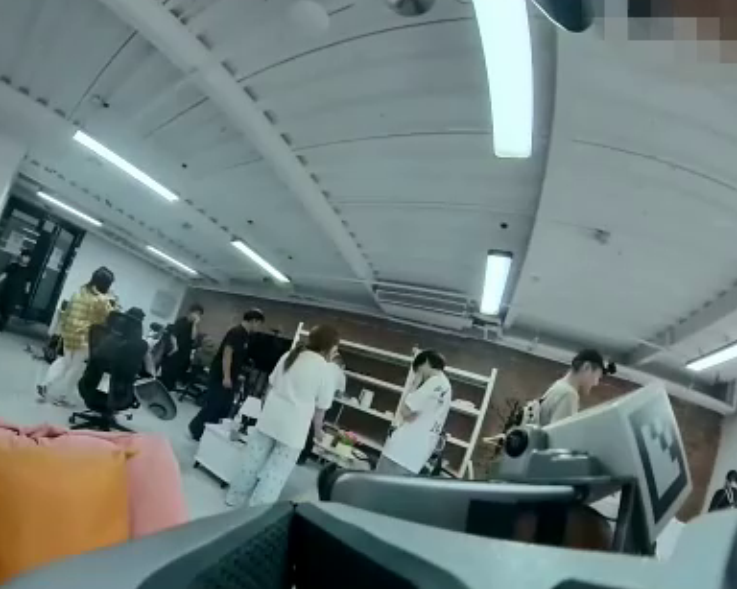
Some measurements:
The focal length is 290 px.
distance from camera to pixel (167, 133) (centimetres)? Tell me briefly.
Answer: 230 centimetres, roughly.
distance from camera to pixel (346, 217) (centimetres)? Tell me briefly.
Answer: 328 centimetres, roughly.
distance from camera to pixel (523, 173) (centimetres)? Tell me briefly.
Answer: 206 centimetres, roughly.
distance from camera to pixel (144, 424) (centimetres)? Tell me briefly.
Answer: 235 centimetres, roughly.
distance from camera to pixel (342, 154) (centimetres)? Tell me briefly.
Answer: 239 centimetres, roughly.
